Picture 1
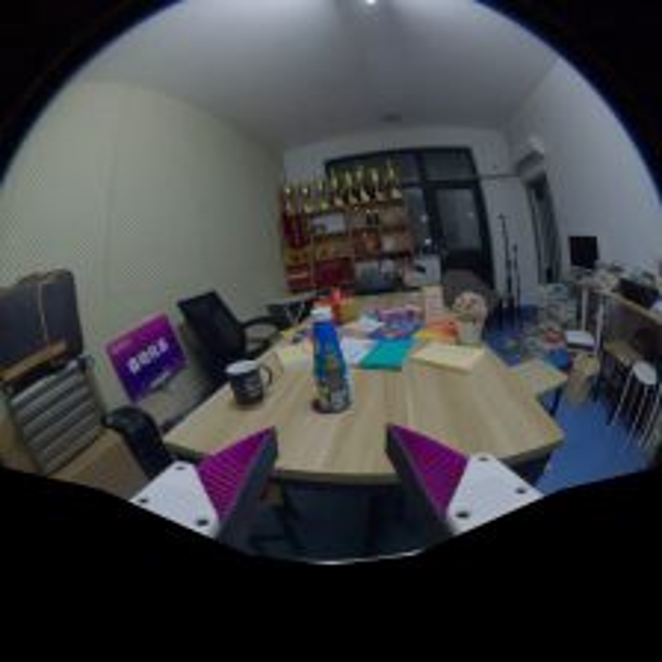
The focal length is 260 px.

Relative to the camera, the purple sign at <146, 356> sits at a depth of 144.1 cm.
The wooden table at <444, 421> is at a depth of 43.2 cm.
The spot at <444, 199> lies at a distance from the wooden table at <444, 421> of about 383.2 cm.
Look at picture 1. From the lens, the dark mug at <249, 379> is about 56.6 cm away.
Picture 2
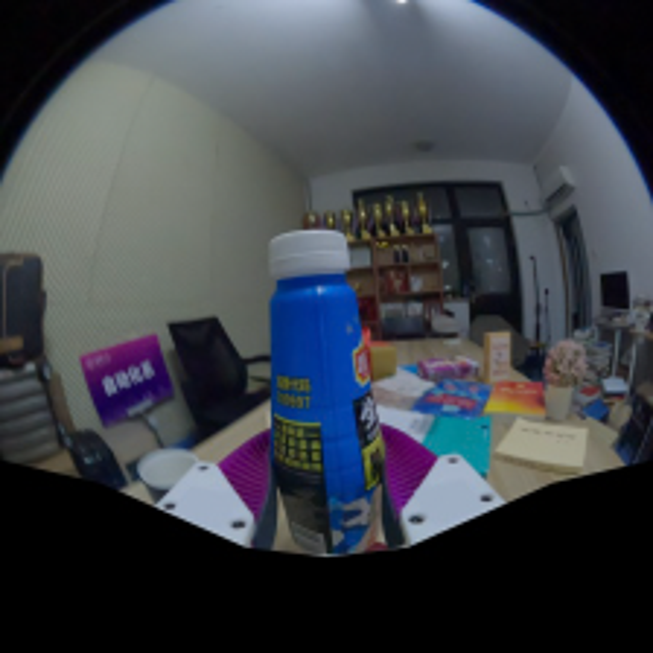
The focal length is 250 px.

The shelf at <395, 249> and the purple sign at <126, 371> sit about 317.4 cm from each other.
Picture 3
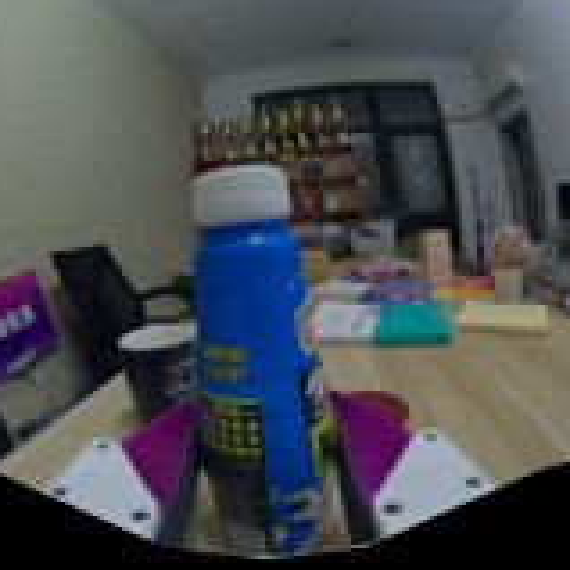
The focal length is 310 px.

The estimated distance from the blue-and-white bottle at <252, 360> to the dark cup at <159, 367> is 19.5 cm.
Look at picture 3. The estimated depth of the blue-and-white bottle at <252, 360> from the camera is 10.2 cm.
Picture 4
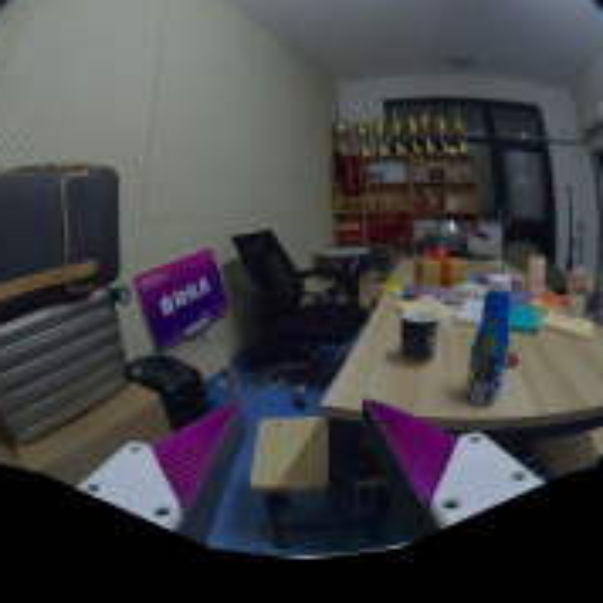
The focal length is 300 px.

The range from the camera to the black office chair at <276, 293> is 188.6 cm.
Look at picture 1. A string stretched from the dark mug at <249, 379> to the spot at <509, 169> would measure 455.6 cm.
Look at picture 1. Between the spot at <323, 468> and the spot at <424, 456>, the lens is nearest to the spot at <424, 456>.
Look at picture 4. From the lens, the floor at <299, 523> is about 92.1 cm away.
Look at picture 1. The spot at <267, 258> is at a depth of 322.4 cm.
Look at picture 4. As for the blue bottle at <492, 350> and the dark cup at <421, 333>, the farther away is the dark cup.
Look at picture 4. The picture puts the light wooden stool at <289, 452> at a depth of 76.0 cm.
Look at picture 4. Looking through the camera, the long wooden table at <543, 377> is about 43.3 cm away.
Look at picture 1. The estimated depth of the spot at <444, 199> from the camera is 325.9 cm.
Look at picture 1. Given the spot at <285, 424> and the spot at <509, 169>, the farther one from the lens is the spot at <509, 169>.
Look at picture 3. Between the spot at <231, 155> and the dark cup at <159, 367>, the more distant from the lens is the spot at <231, 155>.
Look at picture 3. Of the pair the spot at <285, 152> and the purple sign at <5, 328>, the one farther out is the spot at <285, 152>.
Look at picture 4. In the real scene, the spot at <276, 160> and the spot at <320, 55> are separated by 177.2 cm, point to point.
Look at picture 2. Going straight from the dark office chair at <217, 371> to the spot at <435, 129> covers 347.2 cm.
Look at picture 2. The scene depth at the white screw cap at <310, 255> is 10.1 cm.
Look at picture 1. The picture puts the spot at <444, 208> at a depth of 329.9 cm.
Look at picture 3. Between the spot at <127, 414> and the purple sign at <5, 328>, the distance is 131.0 cm.
